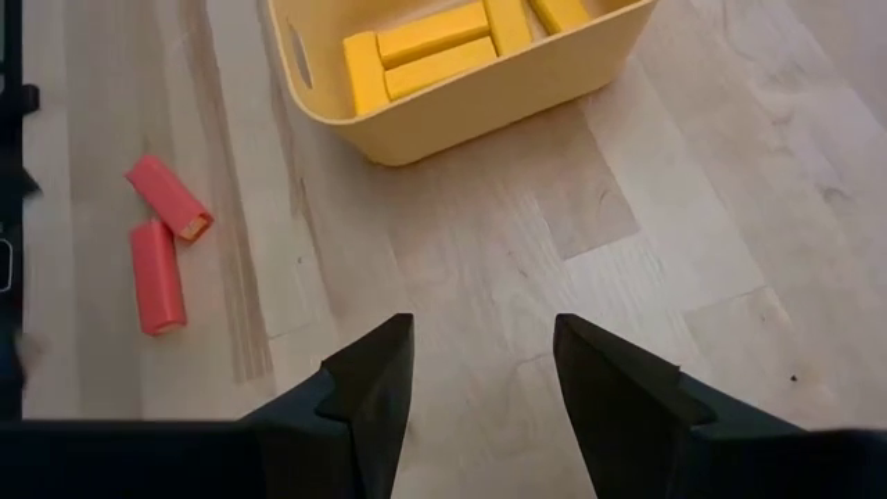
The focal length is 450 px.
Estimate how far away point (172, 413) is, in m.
0.277
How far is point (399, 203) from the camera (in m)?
0.285
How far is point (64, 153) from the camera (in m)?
0.358
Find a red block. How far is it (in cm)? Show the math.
Pixel: (155, 268)
Endpoints: (147, 223), (165, 332)
Apparent size = sqrt((165 - 147)^2 + (332 - 223)^2) = 110 px
Physical size: about 7.7 cm
Distance = focal length * physical size / apparent size = 450 * 7.7 / 110 = 31.5 cm
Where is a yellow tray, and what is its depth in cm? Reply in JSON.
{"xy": [571, 61], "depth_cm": 22.9}
